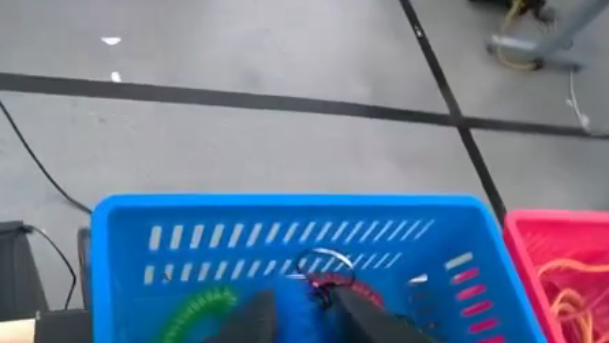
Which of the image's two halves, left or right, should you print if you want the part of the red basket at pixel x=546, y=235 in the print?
right
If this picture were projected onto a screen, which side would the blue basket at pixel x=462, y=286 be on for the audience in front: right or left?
right
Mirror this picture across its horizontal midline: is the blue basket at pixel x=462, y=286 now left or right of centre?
right
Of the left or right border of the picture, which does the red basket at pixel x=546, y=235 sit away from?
left
